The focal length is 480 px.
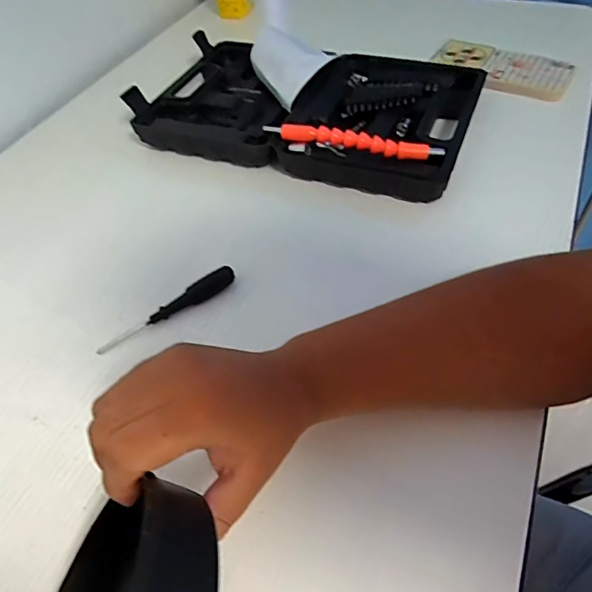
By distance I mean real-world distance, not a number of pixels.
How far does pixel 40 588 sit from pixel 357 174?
376 mm

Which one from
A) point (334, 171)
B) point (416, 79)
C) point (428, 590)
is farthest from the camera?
point (416, 79)

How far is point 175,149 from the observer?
51.2 centimetres

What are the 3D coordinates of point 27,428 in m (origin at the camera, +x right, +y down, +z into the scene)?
(-0.183, 0.091, 0.326)

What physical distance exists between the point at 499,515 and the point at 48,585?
0.256 meters

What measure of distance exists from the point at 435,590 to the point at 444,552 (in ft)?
0.066

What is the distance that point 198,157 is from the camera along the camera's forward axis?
1.669ft

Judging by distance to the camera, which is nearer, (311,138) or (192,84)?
(311,138)

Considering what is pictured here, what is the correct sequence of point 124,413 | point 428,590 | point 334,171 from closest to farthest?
point 124,413 → point 428,590 → point 334,171

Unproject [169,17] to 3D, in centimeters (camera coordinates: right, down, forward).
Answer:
(-29.1, -64.1, 109.5)

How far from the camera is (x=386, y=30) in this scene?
2.908ft

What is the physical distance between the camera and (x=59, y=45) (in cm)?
119.4

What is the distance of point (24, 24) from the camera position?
3.782 ft

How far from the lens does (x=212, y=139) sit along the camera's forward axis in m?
0.480

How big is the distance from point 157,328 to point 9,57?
3.993 feet

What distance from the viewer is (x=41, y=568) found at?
27.0cm

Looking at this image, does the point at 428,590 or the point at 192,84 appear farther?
the point at 192,84

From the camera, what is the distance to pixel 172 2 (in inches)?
41.91

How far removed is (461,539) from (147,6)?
123.1cm

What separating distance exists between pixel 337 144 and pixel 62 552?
1.247 ft

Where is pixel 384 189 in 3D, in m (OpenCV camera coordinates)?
(0.081, -0.097, 0.435)

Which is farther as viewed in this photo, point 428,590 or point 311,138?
point 311,138

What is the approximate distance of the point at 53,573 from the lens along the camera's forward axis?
266 mm
